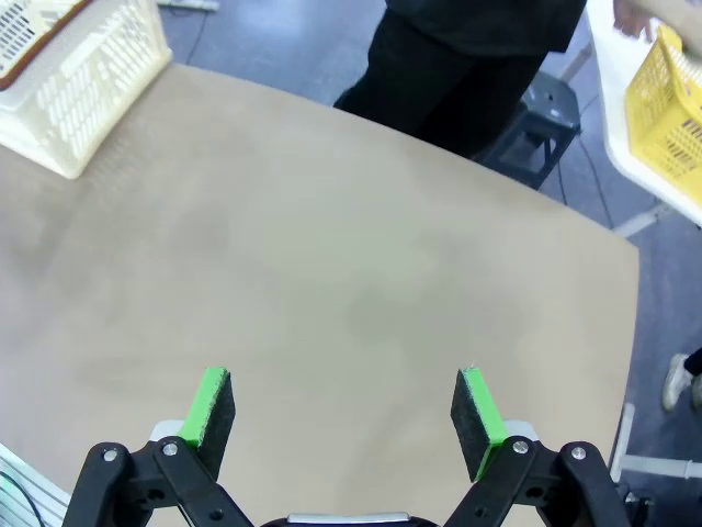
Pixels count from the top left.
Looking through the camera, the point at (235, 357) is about 0.41 meters away.
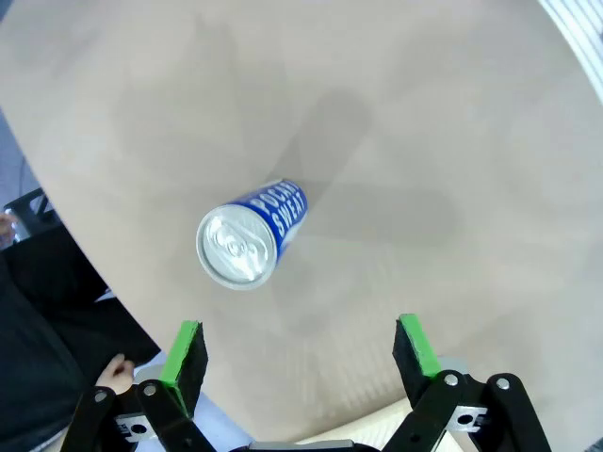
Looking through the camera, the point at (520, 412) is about 0.07 meters away.
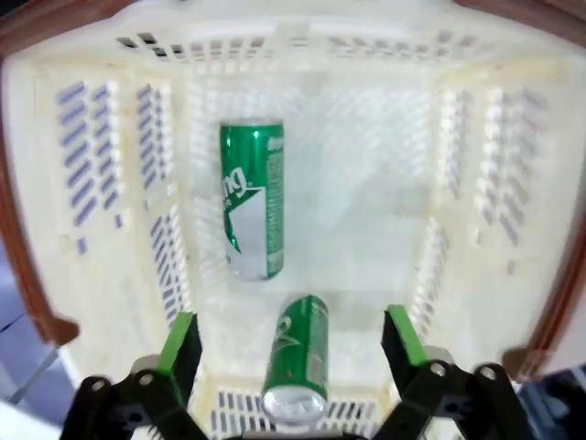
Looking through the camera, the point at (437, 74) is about 0.23 meters away.
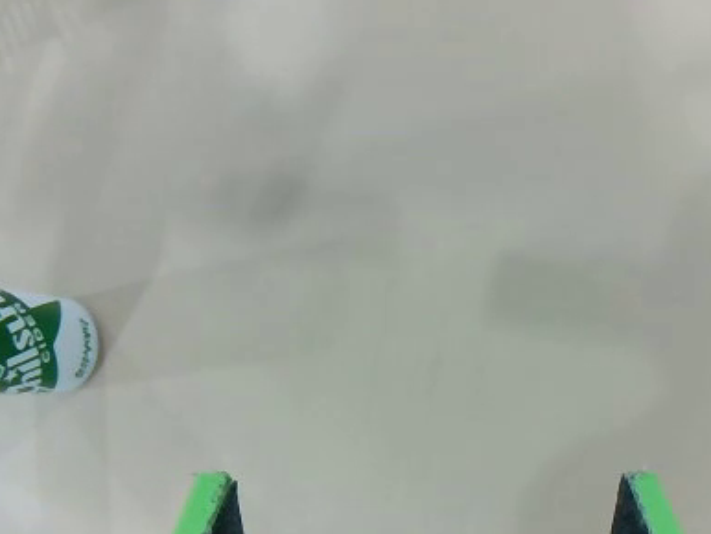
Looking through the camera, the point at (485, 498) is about 0.30 meters away.
